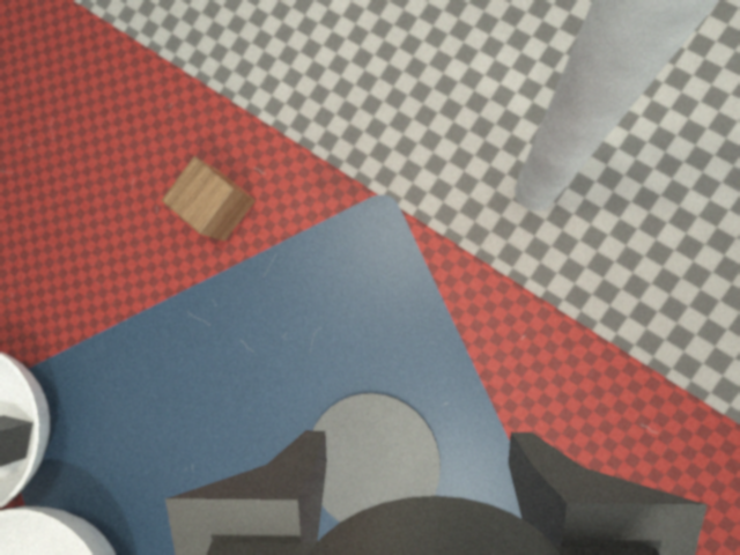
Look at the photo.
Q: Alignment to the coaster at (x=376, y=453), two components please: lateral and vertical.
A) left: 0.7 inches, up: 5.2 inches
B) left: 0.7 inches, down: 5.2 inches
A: B) left: 0.7 inches, down: 5.2 inches
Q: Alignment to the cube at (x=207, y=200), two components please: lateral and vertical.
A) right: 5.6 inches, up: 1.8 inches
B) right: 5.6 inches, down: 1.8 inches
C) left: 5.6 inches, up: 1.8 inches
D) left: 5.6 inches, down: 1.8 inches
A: C) left: 5.6 inches, up: 1.8 inches
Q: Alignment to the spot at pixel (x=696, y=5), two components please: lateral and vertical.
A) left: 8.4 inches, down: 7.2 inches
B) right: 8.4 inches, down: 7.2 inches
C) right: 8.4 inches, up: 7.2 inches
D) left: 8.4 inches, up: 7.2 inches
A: C) right: 8.4 inches, up: 7.2 inches
